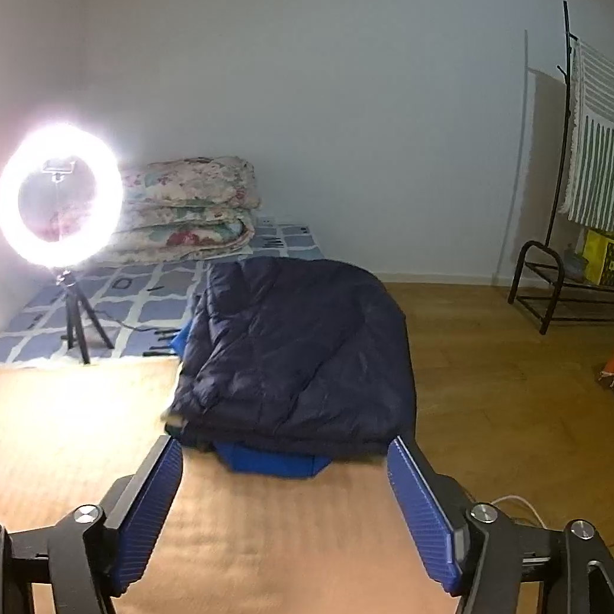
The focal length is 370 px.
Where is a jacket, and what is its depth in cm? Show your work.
Pixel: (298, 355)
Opposite edges: (186, 345), (410, 366)
Span in pixels = sqrt((410 - 186)**2 + (366 - 345)**2) = 225 px
Actual span ~ 27.1 cm
Distance = focal length * actual span / span in pixels = 370 * 27.1 / 225 = 44.6 cm
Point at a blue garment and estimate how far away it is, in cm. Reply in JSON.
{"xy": [271, 460], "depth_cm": 39.9}
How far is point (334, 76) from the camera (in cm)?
118.2
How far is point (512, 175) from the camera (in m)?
1.446
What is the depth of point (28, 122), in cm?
79.1
